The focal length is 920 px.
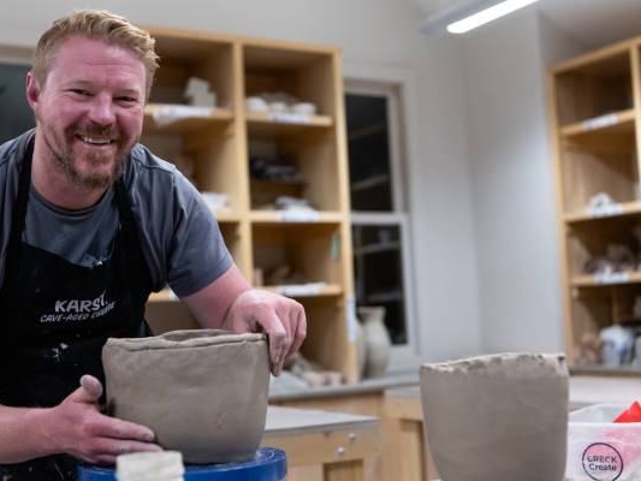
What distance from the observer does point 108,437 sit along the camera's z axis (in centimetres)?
114

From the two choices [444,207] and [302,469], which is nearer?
[302,469]

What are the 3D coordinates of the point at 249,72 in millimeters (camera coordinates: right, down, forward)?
(-359, -848, 4648)

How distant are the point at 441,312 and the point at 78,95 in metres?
3.92

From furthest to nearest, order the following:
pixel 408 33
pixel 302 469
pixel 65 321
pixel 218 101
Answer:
pixel 408 33 → pixel 218 101 → pixel 302 469 → pixel 65 321

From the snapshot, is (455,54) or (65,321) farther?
(455,54)

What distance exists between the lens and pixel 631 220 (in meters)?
4.82

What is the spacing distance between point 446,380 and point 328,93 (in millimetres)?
3319

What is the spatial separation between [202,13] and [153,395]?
3.64 meters

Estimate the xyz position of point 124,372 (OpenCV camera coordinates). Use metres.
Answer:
(-0.25, 0.17, 1.19)

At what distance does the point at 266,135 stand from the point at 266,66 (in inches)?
13.4

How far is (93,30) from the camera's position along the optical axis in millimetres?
1473

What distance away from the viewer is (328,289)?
4231 millimetres

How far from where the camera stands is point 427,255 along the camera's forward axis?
5.16m

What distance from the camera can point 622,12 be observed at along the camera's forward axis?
15.2 feet

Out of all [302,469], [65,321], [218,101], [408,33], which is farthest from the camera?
[408,33]

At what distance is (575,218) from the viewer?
4592mm

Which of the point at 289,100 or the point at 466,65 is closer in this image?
the point at 289,100

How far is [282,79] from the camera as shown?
4.73 m

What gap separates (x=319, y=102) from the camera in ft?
14.8

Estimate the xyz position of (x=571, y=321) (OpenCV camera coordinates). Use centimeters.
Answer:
(127, 41, 464)

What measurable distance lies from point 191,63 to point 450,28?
1.32 meters

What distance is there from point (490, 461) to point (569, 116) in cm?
387
